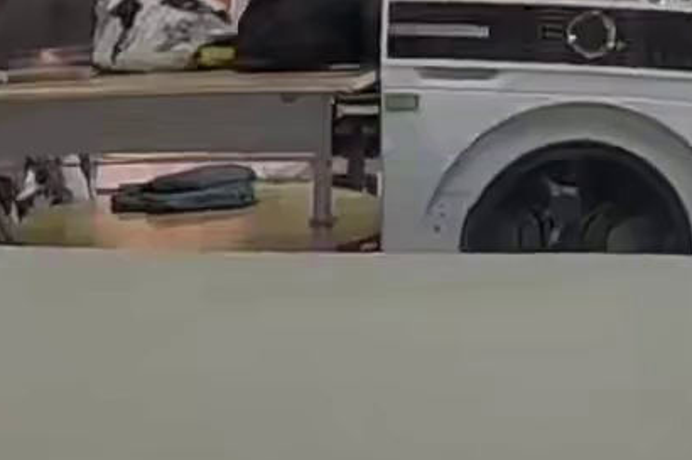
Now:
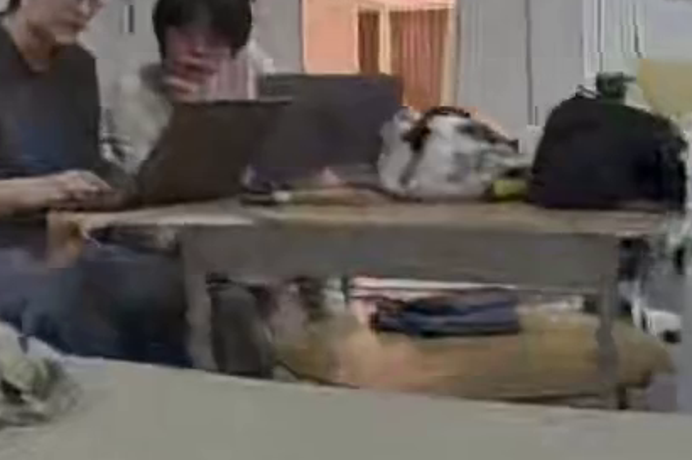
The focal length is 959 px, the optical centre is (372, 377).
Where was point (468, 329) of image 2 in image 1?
[204, 204]
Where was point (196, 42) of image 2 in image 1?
out of view
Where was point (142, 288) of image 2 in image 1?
out of view
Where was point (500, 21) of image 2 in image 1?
out of view
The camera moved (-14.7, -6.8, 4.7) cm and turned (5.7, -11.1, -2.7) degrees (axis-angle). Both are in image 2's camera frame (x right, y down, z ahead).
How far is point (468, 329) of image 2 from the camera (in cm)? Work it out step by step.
In image 1: (204, 204)
Lens distortion: small
Corrected for the turn = (204, 204) rotated by (-5.7, 11.1, 2.7) degrees = (398, 300)
Shift in x = 398 - 468 = -70 px
Pixels from centre = 398 - 372 = 26 px
Depth = (focal length * move right - pixels from centre * move ahead) / shift = (959 * (-14.7) - 26 * 4.7) / (-70) = (-14097.3 - 122.2) / (-70) = -14219.5 / (-70) = 203.1 cm
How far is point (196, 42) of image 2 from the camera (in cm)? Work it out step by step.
In image 1: out of view, so can't triangulate
Estimated depth ~ 196.7 cm
